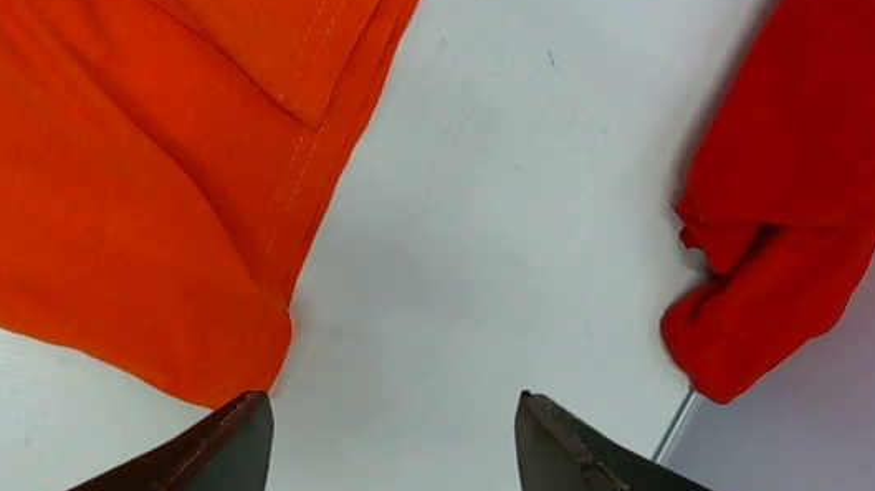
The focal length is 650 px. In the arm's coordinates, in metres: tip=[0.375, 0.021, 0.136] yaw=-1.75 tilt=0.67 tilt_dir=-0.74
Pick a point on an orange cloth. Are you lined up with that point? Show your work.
Orange cloth: at (118, 111)
Spot straight below the gripper: (271, 280)
Gap right in the picture ≈ -0.051 m
Gap up in the picture ≈ 0.066 m
Picture right, in the arm's axes = (cos(yaw), sin(yaw)) = (cos(-1.75), sin(-1.75)) = (-0.178, -0.984)
Picture up, in the arm's axes = (-sin(yaw), cos(yaw)) = (0.984, -0.178)
Move = gap right × picture right + gap up × picture up = -0.051 × (-0.178, -0.984) + 0.066 × (0.984, -0.178) = (0.074, 0.038) m
Goal = tip + move = (0.375, 0.021) + (0.074, 0.038) = (0.449, 0.059) m
Length of the move = √(0.074² + 0.038²) = 0.083 m
Lined up (within 0.02 m)? 0.083 ≥ 0.02, so no
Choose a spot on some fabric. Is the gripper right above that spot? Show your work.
Fabric: at (809, 161)
Spot straight below the gripper: (271, 280)
Gap right in the picture ≈ 0.233 m
Gap up in the picture ≈ 0.041 m
Picture right, in the arm's axes = (cos(yaw), sin(yaw)) = (cos(-1.75), sin(-1.75)) = (-0.178, -0.984)
Picture up, in the arm's axes = (-sin(yaw), cos(yaw)) = (0.984, -0.178)
Move = gap right × picture right + gap up × picture up = 0.233 × (-0.178, -0.984) + 0.041 × (0.984, -0.178) = (-0.001, -0.237) m
Goal = tip + move = (0.375, 0.021) + (-0.001, -0.237) = (0.374, -0.216) m
Length of the move = √((-0.001)² + (-0.237)²) = 0.237 m
Lined up (within 0.02 m)? 0.237 ≥ 0.02, so no
